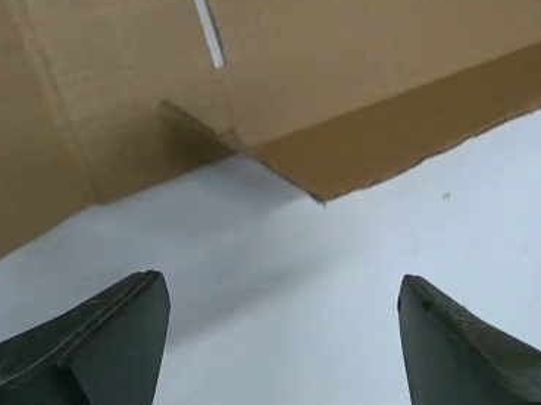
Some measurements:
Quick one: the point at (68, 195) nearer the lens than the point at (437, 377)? nope
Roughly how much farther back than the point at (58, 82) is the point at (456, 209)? around 7 cm
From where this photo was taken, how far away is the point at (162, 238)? around 19 cm
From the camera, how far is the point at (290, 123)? around 21 cm
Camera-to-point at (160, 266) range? around 19 cm
